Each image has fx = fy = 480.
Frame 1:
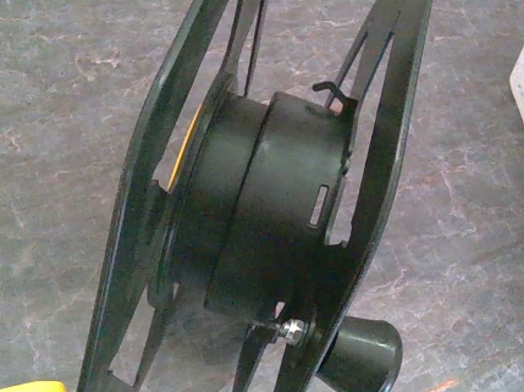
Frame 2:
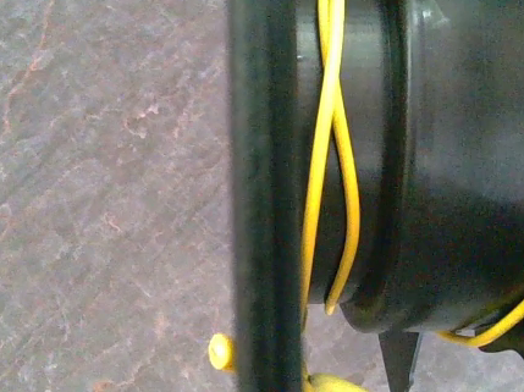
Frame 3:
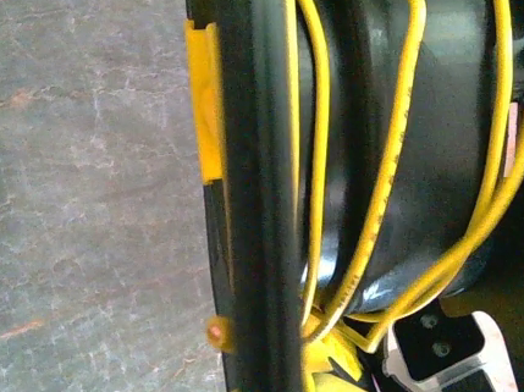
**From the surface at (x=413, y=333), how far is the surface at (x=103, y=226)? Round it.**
28 cm

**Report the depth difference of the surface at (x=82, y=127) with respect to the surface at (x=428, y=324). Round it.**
17 cm

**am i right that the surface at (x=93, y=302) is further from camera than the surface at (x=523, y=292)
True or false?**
True

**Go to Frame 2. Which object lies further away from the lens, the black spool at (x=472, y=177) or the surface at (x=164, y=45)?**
The surface at (x=164, y=45)

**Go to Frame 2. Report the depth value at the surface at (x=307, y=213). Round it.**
9 cm

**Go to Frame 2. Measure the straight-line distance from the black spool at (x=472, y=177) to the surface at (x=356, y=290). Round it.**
4 cm

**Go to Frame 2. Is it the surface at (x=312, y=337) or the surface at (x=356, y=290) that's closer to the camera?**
The surface at (x=356, y=290)

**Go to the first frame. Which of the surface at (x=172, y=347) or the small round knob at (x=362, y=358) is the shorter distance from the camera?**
The small round knob at (x=362, y=358)

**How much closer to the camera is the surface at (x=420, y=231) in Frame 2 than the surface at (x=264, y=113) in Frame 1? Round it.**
12 cm

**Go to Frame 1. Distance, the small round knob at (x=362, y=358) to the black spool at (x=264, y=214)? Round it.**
7 cm

